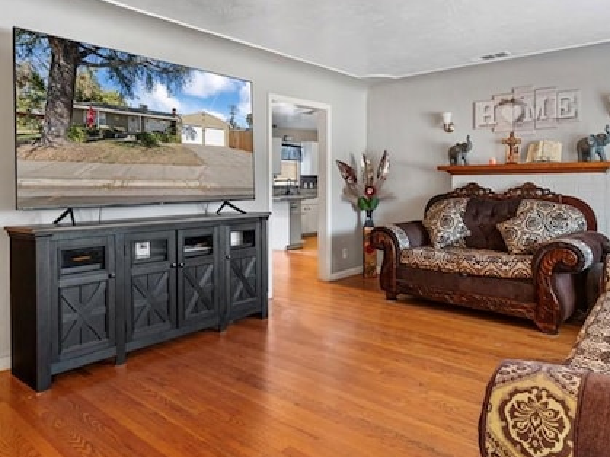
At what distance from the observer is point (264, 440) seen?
200cm

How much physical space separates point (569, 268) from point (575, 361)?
184cm

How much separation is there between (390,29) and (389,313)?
7.74 feet

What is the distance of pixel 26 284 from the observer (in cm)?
255

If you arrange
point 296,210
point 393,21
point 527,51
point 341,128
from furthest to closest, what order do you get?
point 296,210 > point 341,128 > point 527,51 > point 393,21

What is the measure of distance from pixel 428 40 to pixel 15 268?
341cm

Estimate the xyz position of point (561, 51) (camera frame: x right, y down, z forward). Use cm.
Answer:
(242, -167, 410)

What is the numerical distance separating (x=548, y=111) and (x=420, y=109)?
139 cm

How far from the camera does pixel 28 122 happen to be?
8.49ft

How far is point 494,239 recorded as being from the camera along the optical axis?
14.0ft

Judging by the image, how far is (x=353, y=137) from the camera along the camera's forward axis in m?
5.54

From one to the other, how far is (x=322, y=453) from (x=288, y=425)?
262mm

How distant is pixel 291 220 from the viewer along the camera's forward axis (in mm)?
7687

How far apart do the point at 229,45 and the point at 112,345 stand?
2.61 metres

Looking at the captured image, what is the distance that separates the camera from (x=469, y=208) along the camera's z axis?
4.49 meters

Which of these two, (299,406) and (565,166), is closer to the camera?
(299,406)

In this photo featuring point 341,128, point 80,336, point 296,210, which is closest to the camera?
point 80,336

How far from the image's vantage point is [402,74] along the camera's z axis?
4.88 metres

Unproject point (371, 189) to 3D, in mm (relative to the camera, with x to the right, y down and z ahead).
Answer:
(822, -476, 5406)

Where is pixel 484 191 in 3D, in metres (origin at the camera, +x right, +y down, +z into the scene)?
(1.85, -0.39, 4.56)

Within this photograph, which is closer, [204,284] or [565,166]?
[204,284]

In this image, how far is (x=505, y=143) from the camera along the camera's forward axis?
4494 mm
